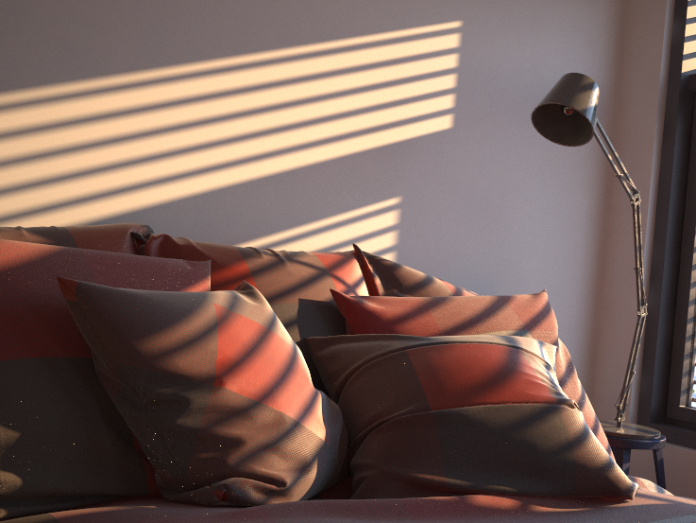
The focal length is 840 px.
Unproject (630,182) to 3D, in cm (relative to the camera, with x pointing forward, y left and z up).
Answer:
(281, -97, 27)

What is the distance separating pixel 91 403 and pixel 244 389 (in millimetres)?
272

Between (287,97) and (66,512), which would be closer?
(66,512)

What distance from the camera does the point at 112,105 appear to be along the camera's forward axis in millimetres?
2288

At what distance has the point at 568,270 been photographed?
328 cm

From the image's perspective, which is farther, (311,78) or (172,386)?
(311,78)

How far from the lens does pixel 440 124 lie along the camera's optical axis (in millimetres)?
2901

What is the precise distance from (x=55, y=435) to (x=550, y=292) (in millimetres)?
2193

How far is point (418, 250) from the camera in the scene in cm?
287

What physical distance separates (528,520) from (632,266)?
1989 millimetres

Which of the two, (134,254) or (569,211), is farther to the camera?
(569,211)

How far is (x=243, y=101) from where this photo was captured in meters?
2.49

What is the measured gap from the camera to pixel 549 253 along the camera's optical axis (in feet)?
10.6

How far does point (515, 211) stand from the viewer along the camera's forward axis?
3.11 m

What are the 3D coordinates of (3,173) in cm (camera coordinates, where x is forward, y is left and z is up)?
(215, 85, 22)

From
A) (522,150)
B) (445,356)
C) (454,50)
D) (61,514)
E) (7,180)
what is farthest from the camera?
(522,150)

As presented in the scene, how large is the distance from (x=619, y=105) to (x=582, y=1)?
0.45 meters

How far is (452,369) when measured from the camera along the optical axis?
1796 millimetres

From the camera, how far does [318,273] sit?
2.29 m

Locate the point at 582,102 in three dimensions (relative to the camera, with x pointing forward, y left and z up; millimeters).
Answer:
(2414, -682, 462)

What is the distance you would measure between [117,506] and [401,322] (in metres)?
0.95

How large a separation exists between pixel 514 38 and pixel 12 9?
1.73 meters

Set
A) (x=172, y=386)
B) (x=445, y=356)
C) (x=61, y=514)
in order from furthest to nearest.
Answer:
(x=445, y=356) > (x=172, y=386) > (x=61, y=514)
